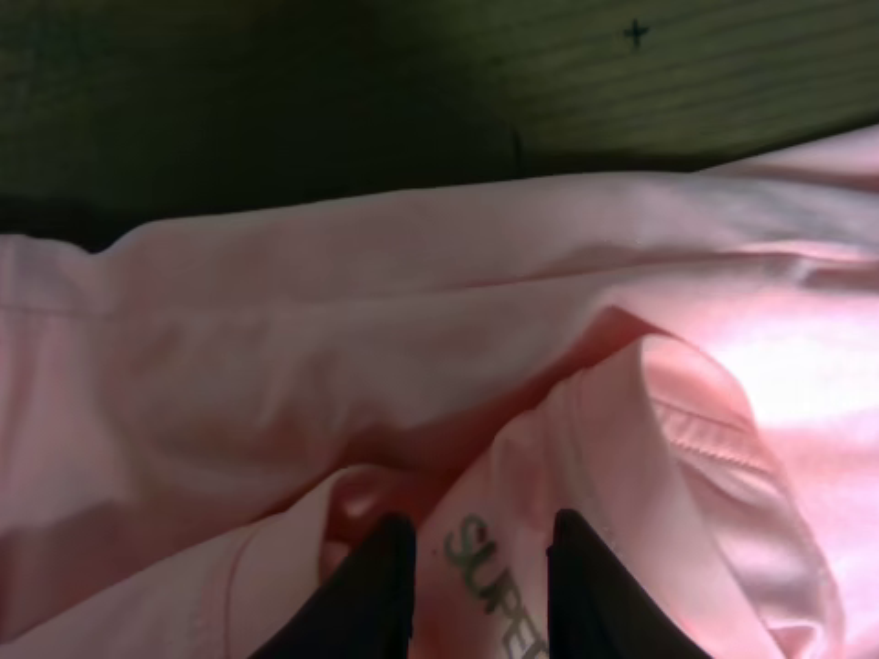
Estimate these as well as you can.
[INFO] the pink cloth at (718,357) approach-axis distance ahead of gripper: 3.9 cm.
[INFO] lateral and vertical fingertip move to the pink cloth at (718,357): Right by 5.3 cm / up by 1.2 cm.
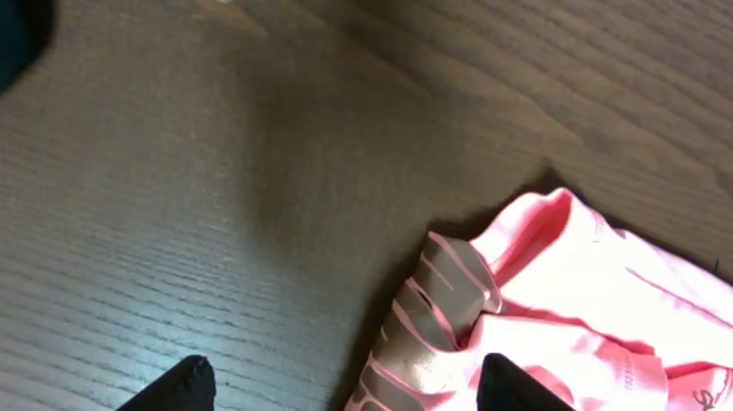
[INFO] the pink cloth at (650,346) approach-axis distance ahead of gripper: 9.9 cm.
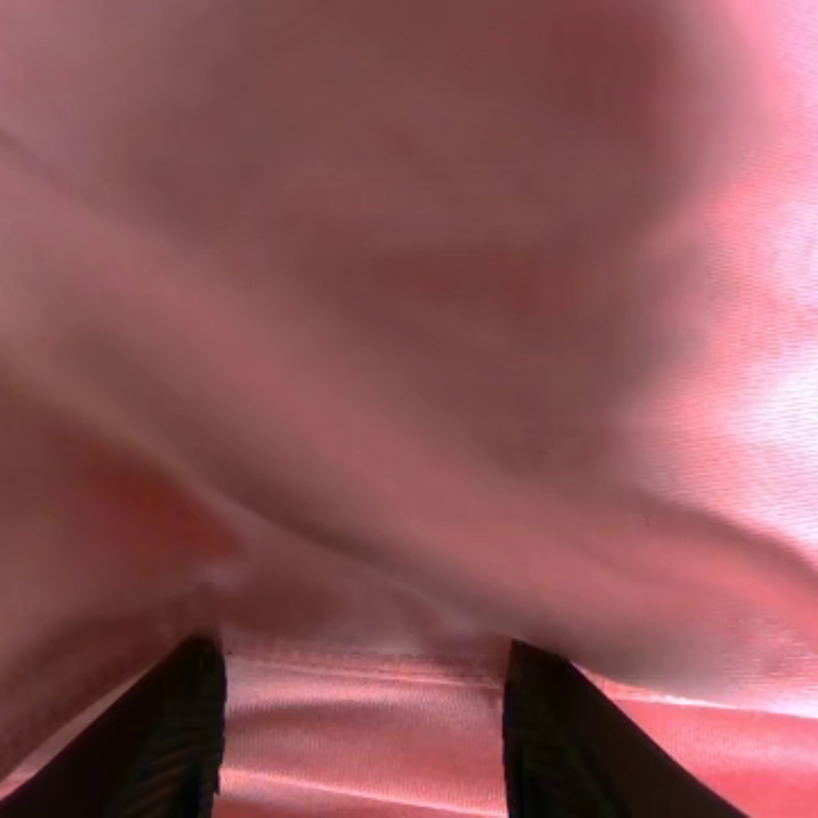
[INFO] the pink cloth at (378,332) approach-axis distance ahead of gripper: 1.4 cm.
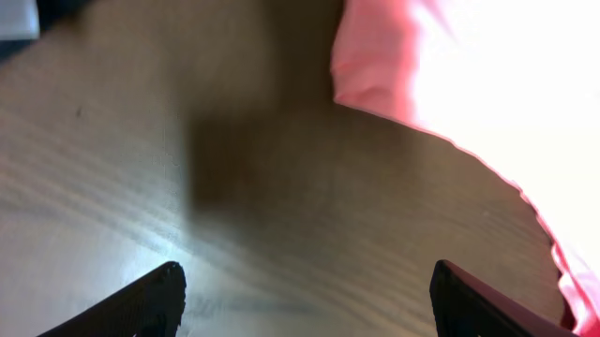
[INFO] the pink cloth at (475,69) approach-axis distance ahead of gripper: 13.5 cm.
